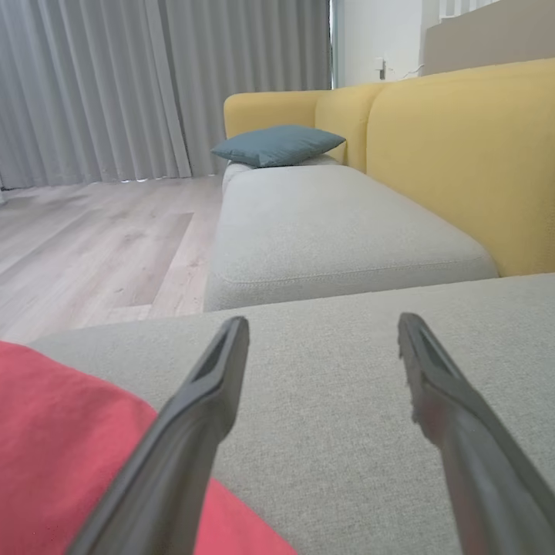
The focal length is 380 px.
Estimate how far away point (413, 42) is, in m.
1.73
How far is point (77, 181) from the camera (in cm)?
338.1
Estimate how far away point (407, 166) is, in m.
1.20
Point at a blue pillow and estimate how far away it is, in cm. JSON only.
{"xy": [282, 145], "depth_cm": 165.0}
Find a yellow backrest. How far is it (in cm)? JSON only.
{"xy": [543, 149], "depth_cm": 63.3}
